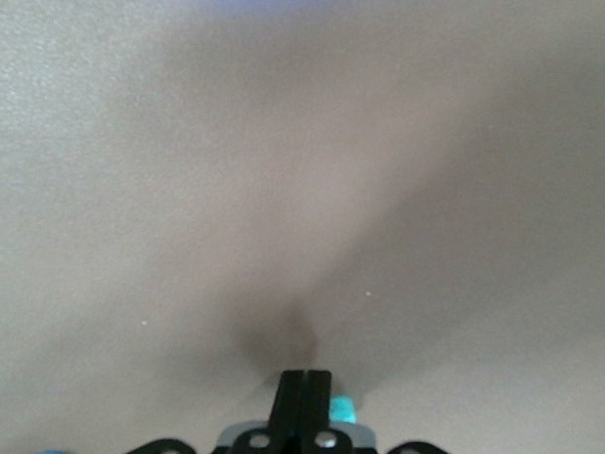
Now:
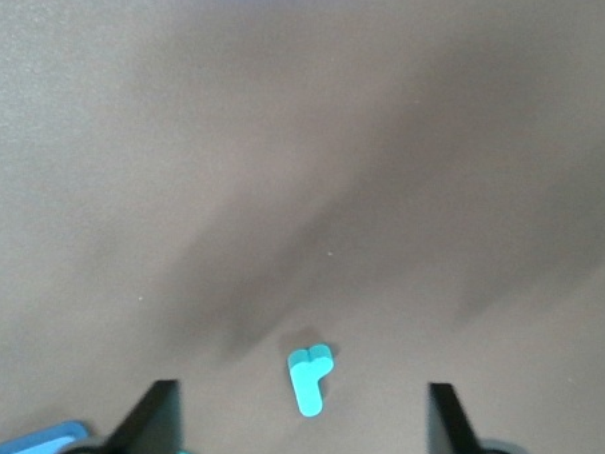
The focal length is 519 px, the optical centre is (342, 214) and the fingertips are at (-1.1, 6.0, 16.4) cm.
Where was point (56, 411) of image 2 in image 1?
[37, 439]
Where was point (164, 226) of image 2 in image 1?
[179, 243]
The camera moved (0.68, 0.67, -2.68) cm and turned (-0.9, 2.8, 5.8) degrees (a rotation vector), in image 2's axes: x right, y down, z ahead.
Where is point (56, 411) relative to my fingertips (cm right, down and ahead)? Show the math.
Match in image 1: (37, 439)
Lens distortion: small
Corrected for the turn = (37, 439) rotated by (0.9, -2.8, -5.8) degrees = (29, 467)
Disparity in y = 467 - 411 = 56 px
Pixels from centre = 467 - 214 = 253 px
Depth = (focal length * move down - pixels from centre * move ahead) / disparity = (519 * 0.67 - 253 * (-2.68)) / 56 = (347.73 - (-678.04)) / 56 = 1025.77 / 56 = 18.3 cm
Right of the camera: about -10.2 cm
Down from the camera: about 7.1 cm
From the fingertips = (right, down, depth) - fingertips = (-10.2, 7.1, 18.3) - (-1.1, 6.0, 16.4) = (-9.1, 1.1, 1.9) cm
Is that point where the fingertips would close? no
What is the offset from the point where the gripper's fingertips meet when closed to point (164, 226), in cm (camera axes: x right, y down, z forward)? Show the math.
Match in image 1: (179, 243)
Lens distortion: small
Corrected for the turn = (179, 243) rotated by (0.9, -2.8, -5.8) degrees = (154, 253)
Disparity in y = 253 - 226 = 27 px
Pixels from centre = 253 - 214 = 39 px
Depth = (focal length * move down - pixels from centre * move ahead) / disparity = (519 * 0.67 - 39 * (-2.68)) / 27 = (347.73 - (-104.52)) / 27 = 452.25 / 27 = 16.8 cm
Right of the camera = (x - centre x) * depth / focal length = (164 - 342) * 16.8 / 519 = -5.8 cm
Down from the camera = (y - centre y) * depth / focal length = (226 - 214) * 16.8 / 519 = 0.4 cm
From the fingertips = (right, down, depth) - fingertips = (-5.8, 0.4, 16.8) - (-1.1, 6.0, 16.4) = (-4.7, -5.6, 0.4) cm
Is that point where the fingertips would close? no
